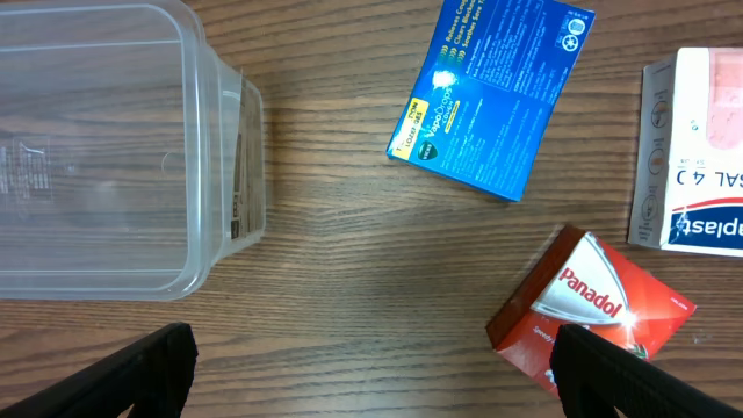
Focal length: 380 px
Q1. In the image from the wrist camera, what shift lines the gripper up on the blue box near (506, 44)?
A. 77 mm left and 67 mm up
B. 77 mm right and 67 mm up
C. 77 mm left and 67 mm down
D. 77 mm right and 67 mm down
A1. B.

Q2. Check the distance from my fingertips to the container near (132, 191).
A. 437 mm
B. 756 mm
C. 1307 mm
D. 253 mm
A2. D.

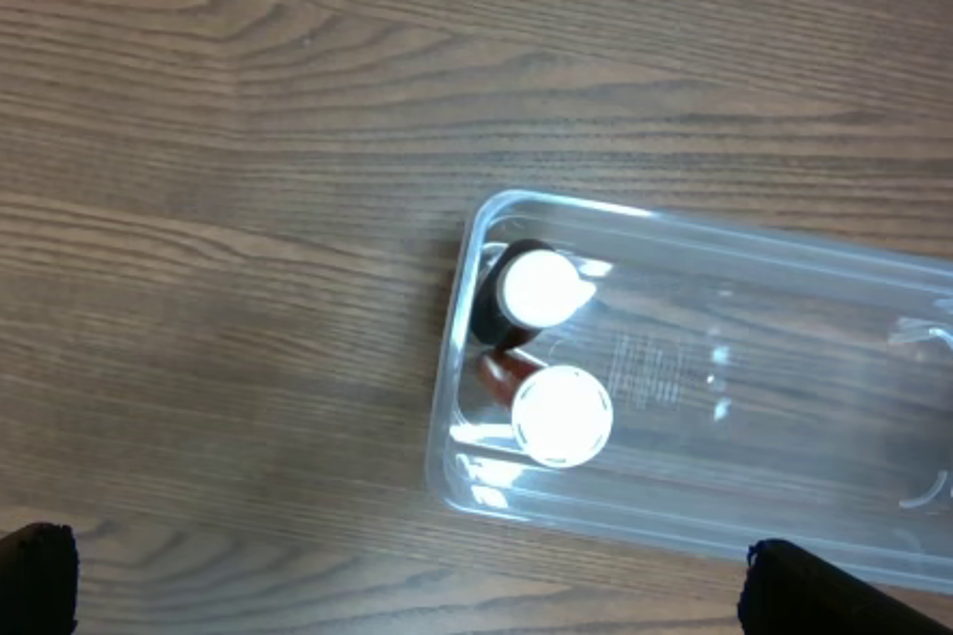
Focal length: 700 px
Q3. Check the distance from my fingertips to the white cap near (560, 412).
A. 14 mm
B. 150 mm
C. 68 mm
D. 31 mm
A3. B.

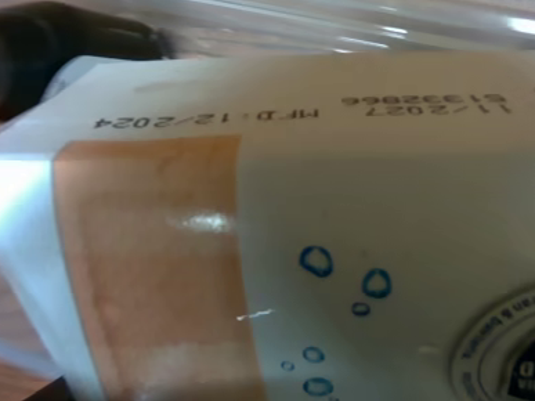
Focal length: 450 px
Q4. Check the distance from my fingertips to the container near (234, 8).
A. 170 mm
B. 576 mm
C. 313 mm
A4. A.

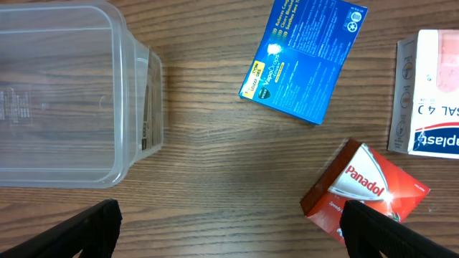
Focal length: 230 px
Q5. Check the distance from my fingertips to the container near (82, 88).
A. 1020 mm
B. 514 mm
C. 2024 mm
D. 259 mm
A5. D.

